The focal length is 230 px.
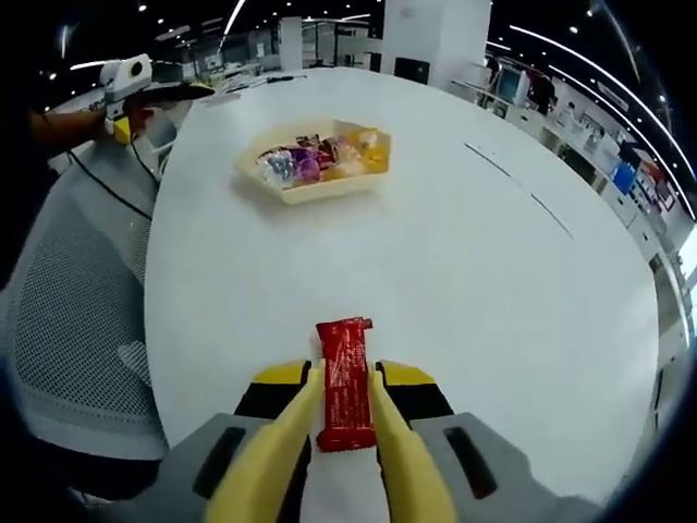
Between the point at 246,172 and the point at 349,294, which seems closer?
the point at 349,294

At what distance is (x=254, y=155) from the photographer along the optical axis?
0.286 m

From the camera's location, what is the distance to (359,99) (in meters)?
0.560

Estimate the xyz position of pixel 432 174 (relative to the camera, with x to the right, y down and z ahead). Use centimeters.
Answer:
(12.6, -12.6, 29.8)

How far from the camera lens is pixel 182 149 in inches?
14.82

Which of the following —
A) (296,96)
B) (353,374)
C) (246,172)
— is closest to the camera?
(353,374)

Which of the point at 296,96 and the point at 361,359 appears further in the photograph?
the point at 296,96

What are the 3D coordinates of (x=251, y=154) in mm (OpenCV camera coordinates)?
(-134, -154, 282)

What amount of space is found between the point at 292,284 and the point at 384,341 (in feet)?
0.283

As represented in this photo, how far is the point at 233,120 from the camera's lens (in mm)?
466

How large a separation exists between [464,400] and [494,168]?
0.402 m

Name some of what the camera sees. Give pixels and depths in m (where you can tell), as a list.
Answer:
- shallow cream tray [318, 163]
- grey mesh chair [76, 316]
- red wrapped snack bar [345, 381]: 0.118 m
- white table [468, 262]: 0.205 m

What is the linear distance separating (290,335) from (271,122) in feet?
1.527

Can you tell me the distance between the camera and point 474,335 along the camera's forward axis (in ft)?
0.526

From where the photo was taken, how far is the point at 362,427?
0.099 m

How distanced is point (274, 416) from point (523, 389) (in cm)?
19.2

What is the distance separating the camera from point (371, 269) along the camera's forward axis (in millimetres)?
197

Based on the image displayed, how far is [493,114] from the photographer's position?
2.289ft
